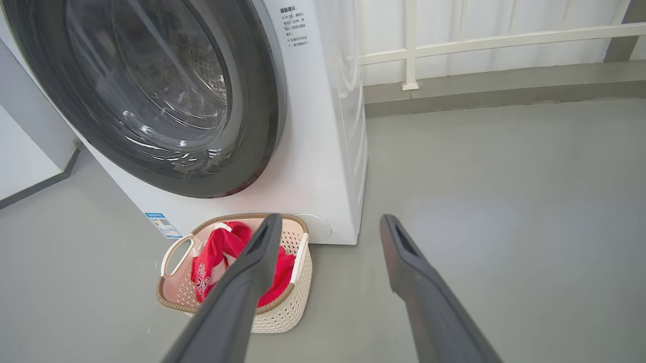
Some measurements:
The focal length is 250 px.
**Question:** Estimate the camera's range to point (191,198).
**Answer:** I'd say 61.2 cm.

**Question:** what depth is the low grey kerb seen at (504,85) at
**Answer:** The camera is 105.4 cm from the low grey kerb seen at (504,85).

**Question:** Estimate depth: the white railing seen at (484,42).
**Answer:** 106.4 cm, roughly.

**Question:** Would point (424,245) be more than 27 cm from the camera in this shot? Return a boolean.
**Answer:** true

